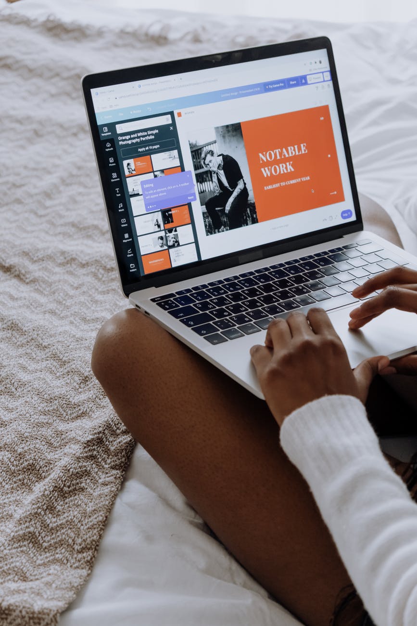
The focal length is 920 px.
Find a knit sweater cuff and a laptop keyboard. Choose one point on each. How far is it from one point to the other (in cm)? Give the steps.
Knit sweater cuff: at (327, 435), depth: about 78.5 cm
Laptop keyboard: at (276, 292), depth: about 102.6 cm
Offset in the image plane: about 13.0 cm
Depth offset = 102.6 - 78.5 = 24.1 cm
Total distance = sqrt(offset in the image plane^2 + depth offset^2) = sqrt(13.0^2 + 24.1^2) = 27.4 cm
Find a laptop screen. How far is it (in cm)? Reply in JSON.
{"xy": [222, 159], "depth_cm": 105.1}
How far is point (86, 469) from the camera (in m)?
0.978
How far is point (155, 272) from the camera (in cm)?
102.9
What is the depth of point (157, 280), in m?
1.031
